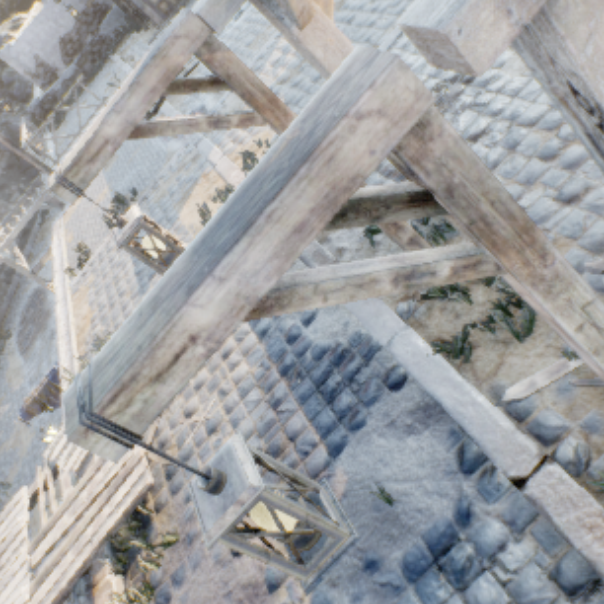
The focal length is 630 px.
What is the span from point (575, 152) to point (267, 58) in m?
7.65

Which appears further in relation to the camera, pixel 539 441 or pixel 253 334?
pixel 253 334

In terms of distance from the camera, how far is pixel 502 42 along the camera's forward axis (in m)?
1.80

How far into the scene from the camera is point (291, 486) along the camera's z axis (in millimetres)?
2345

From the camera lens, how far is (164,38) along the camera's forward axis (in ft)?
13.3

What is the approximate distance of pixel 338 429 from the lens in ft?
17.9

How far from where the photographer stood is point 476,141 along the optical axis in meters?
6.23

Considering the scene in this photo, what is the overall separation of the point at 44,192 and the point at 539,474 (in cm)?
2016

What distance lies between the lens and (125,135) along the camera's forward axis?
4.15 metres

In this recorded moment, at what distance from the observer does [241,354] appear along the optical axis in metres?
7.06

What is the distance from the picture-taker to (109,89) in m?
21.0

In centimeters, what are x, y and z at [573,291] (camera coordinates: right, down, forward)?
(101, -5, 250)

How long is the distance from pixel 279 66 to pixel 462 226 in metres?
9.62

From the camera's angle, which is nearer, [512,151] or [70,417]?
[70,417]

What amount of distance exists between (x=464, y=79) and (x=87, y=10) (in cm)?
2239

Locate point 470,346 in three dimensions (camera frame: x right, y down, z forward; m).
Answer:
(1.24, 0.32, 4.90)

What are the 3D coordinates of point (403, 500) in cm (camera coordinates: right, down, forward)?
(71, 142, 468)

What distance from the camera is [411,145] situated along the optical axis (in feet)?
6.42

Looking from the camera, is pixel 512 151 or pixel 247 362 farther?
pixel 247 362

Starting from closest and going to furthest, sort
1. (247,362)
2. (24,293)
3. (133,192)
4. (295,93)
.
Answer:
(247,362)
(295,93)
(133,192)
(24,293)

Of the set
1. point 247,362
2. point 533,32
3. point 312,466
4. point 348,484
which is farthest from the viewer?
point 247,362

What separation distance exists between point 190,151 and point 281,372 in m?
6.81

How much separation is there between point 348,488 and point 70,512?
3.97m
